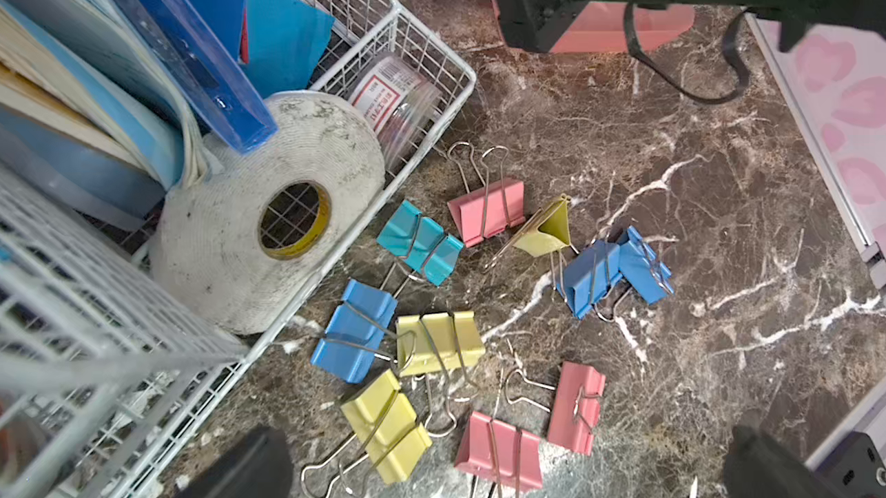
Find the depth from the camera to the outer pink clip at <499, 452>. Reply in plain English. About 11.5 inches from the camera.
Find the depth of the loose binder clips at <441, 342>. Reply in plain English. About 11.6 inches from the camera.
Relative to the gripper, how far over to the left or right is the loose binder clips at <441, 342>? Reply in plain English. Approximately 1.6 inches left.
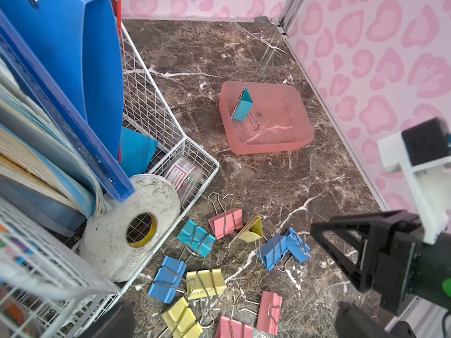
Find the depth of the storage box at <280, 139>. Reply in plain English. About 18.0 inches from the camera.
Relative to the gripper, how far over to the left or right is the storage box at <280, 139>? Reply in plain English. Approximately 3.8 inches right.
